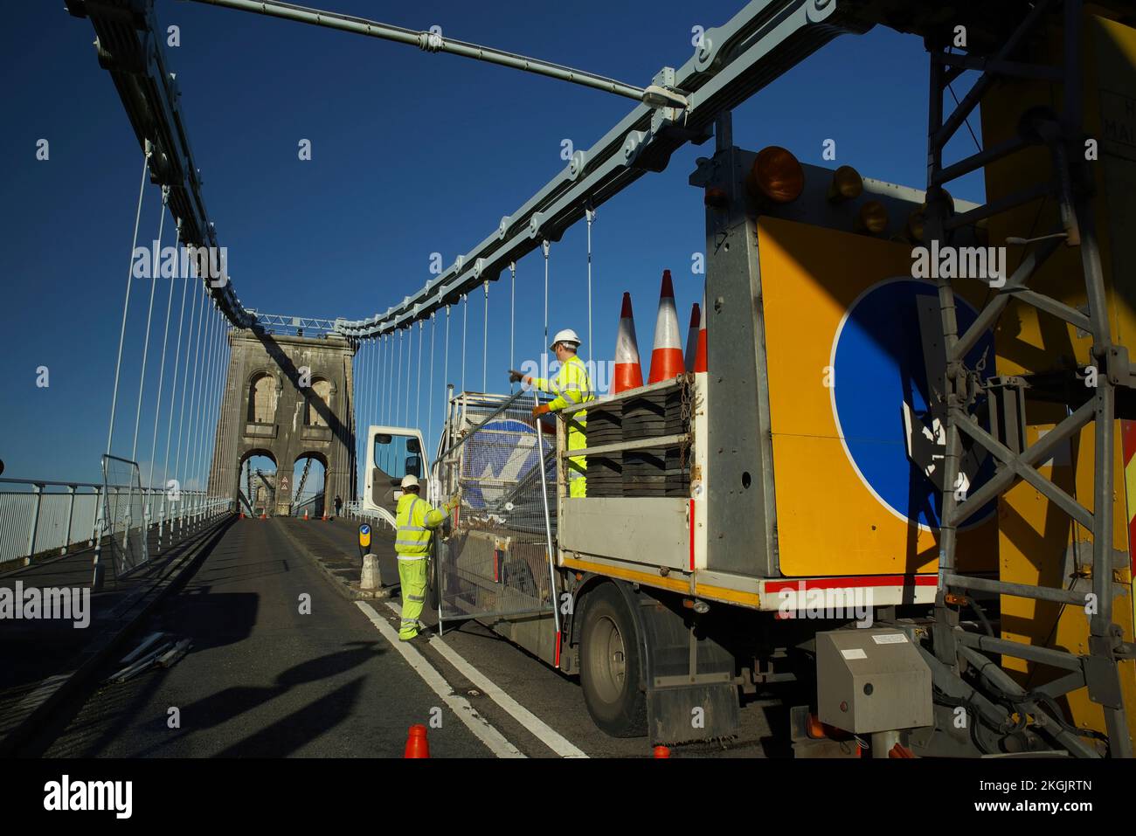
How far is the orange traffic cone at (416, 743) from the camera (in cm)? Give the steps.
Opposite edges: (417, 723), (417, 758)
Actual size: about 15.4 cm
Size in the image = 758 - 723 = 35 px
Focal length: about 690 px
Distance from the camera = focal length * actual size / size in the image = 690 * 15.4 / 35 = 303.6 cm
